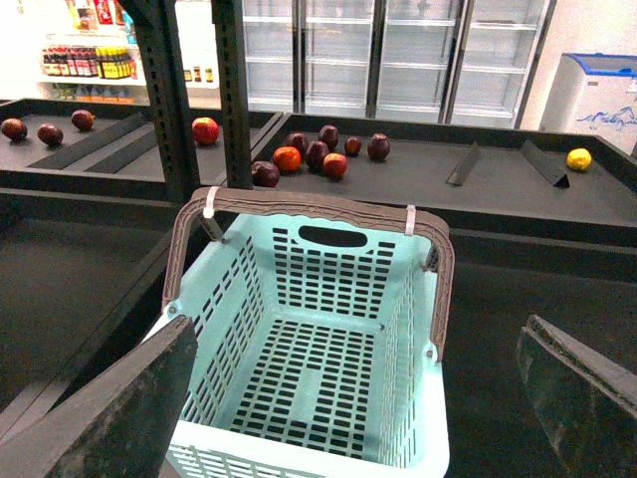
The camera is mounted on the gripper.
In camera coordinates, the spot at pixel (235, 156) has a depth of 0.83 m.
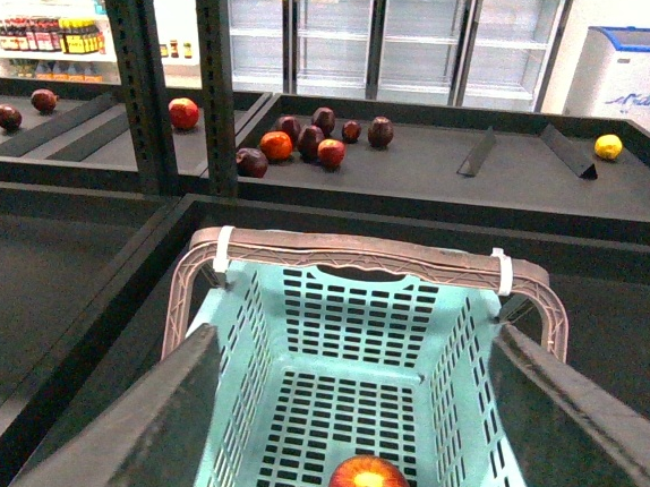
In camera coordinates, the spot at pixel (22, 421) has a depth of 0.46 m.
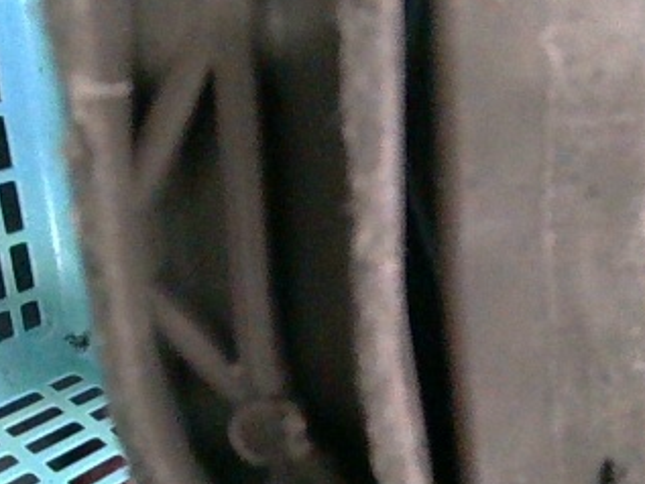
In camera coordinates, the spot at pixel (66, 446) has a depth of 0.30 m.
